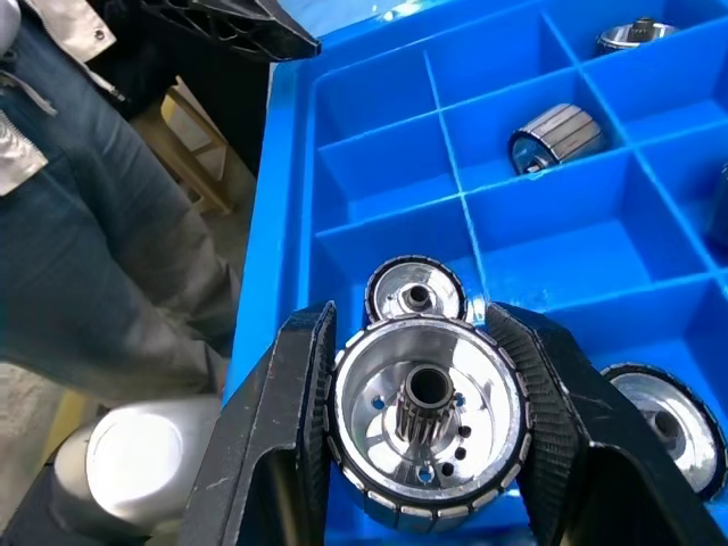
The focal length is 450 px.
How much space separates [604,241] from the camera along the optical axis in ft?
0.535

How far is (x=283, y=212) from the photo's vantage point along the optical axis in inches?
6.10

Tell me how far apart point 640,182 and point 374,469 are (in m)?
0.130

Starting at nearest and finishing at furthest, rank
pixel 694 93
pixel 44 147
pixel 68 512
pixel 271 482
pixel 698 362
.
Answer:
1. pixel 271 482
2. pixel 698 362
3. pixel 694 93
4. pixel 68 512
5. pixel 44 147

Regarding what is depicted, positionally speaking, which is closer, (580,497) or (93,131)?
(580,497)

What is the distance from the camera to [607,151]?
0.159 m

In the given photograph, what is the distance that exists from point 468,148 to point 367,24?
0.247 ft

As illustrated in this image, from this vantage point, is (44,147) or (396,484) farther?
(44,147)

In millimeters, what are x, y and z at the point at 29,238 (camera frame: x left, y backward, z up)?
(331, -440, 39)

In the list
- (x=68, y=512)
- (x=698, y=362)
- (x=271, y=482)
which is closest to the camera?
(x=271, y=482)

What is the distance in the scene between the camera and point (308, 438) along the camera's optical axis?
6.4 cm

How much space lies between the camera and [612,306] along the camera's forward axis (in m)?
0.125

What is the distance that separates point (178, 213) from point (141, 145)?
0.116 metres

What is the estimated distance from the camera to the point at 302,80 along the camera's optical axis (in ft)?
0.690

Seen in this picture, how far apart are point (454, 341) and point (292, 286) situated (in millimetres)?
72

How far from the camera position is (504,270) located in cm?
17.1

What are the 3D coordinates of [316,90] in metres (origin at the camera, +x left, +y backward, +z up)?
(0.022, -0.215, 0.090)

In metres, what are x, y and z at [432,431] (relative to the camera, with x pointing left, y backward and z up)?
(-0.012, -0.074, -0.025)

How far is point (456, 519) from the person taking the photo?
67 mm

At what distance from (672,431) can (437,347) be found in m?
0.076

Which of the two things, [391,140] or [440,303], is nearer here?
[440,303]

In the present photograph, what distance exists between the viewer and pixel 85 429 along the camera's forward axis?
307mm

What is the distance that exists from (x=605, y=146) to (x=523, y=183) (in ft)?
0.120
